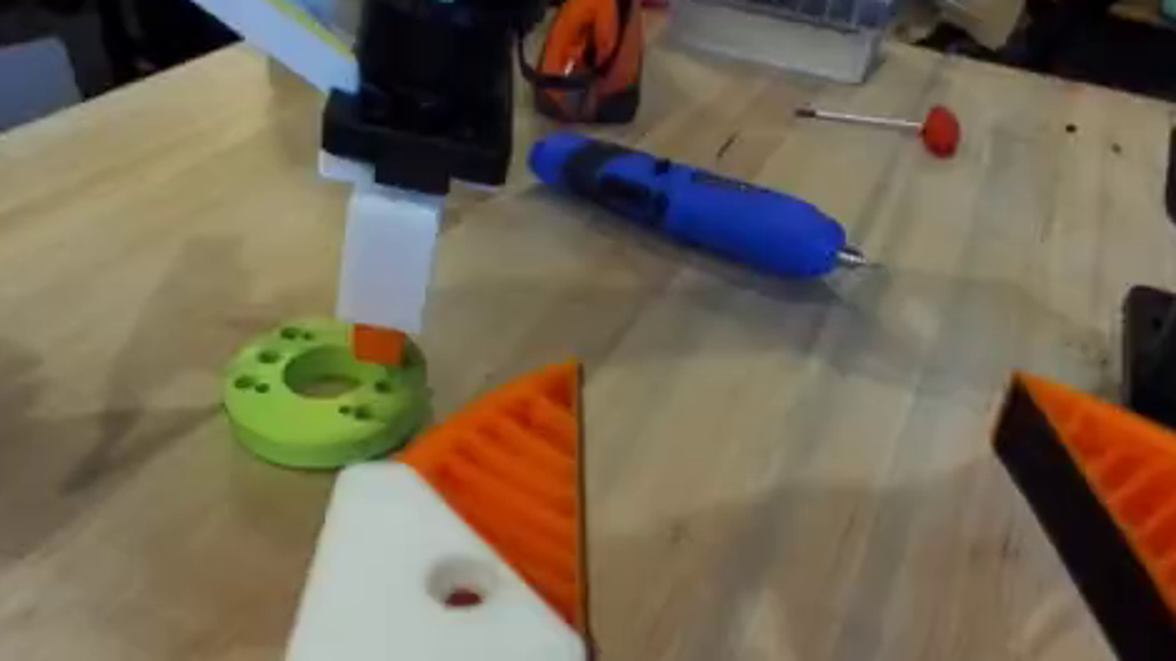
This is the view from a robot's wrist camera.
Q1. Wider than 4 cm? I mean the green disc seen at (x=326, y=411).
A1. Yes.

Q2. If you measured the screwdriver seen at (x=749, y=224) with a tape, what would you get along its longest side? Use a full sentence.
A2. The real-world length of the screwdriver seen at (x=749, y=224) comes to approximately 22.1 cm.

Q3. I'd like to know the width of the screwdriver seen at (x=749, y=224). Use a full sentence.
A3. A gripper closing on the screwdriver seen at (x=749, y=224) needs an opening of about 4.1 cm.

